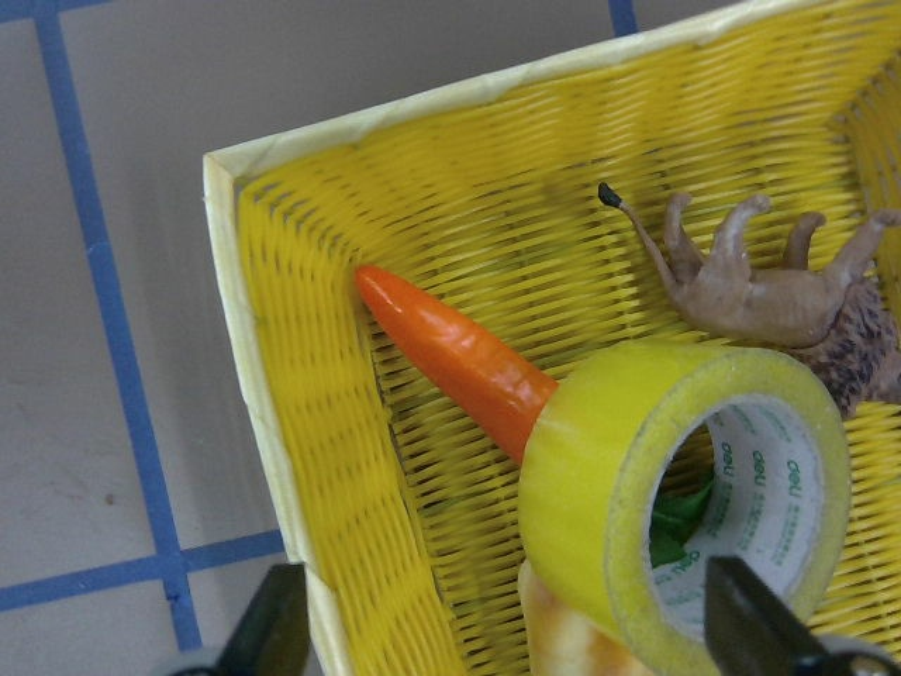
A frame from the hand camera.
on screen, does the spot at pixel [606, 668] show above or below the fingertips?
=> The spot at pixel [606, 668] appears below the fingertips in the photo.
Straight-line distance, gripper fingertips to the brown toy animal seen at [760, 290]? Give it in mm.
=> It measures 151mm.
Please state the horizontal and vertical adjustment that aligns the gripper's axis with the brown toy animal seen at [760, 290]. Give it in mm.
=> Move 102mm right and 66mm up.
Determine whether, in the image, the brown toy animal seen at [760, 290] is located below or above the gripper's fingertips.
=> The brown toy animal seen at [760, 290] appears above the gripper's fingertips in the image.
